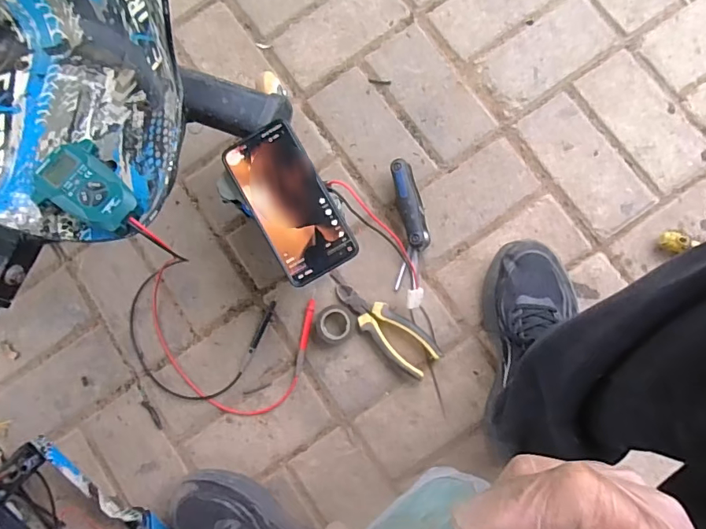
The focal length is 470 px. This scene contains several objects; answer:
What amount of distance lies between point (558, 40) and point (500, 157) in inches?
7.04

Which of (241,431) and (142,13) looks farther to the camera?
(241,431)

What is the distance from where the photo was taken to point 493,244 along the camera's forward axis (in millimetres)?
634

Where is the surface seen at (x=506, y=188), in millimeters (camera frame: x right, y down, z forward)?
(204, -101, 642)

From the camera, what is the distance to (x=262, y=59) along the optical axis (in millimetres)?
671

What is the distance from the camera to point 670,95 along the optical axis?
0.648 meters

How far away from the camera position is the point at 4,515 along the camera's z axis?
0.570 metres

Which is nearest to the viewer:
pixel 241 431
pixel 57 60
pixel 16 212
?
pixel 16 212

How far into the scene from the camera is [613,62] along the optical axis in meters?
0.655

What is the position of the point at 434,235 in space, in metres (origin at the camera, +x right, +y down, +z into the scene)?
(0.108, -0.038, 0.636)

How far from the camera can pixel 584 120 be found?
2.131 ft

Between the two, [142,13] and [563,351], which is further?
[142,13]

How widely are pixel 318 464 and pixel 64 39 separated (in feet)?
1.951

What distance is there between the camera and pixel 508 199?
2.101 ft

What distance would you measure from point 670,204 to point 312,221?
1.568 feet

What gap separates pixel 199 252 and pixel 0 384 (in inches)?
13.04

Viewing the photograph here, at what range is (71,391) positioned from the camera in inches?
24.79

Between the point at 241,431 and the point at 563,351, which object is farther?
the point at 241,431

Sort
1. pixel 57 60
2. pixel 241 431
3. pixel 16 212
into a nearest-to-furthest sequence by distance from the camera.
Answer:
pixel 16 212
pixel 57 60
pixel 241 431

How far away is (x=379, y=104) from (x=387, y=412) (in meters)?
0.416

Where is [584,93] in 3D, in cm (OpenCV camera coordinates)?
(31.1, -23.1, 65.2)

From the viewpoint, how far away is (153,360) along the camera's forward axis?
626 millimetres

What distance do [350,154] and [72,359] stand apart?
0.472 metres
